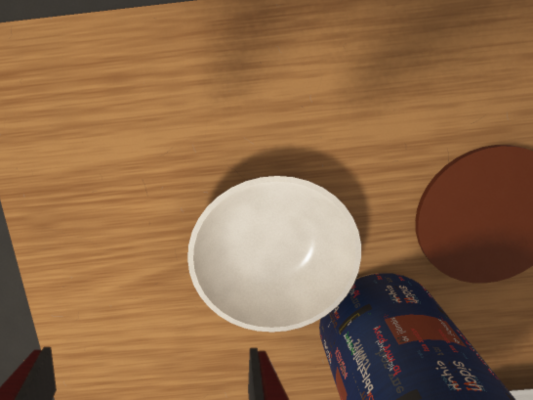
Straight-line range from the fingertips to the bowl at [274, 253]: 15 centimetres.
Comparing the can with the coaster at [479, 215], the fingertips are nearer to the can.
For the fingertips to be even with pixel [14, 150], the arm must advance 14 centimetres.
The distance from the camera to pixel [303, 397] comes out to 29 centimetres.
With respect to the gripper tips, the lateral displacement of pixel [303, 397] is 8 centimetres right.
The left-right offset of pixel [14, 150] with respect to the end effector is 10 centimetres left.
